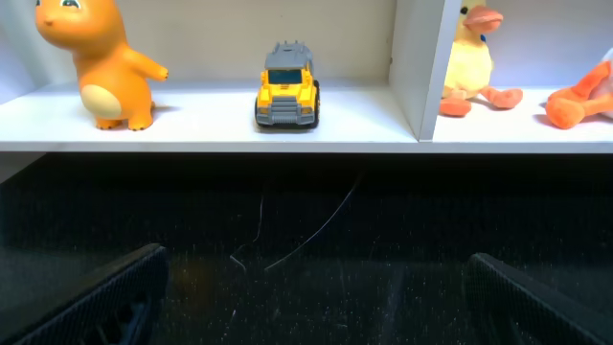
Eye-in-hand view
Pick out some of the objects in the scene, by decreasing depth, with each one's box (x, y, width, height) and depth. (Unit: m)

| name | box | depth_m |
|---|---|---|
| yellow plush duck | [440, 0, 83, 117] | 0.330 |
| orange dinosaur figurine | [35, 0, 134, 130] | 0.300 |
| yellow toy truck | [255, 41, 65, 87] | 0.290 |
| orange dinosaur figurine | [546, 49, 67, 80] | 0.289 |

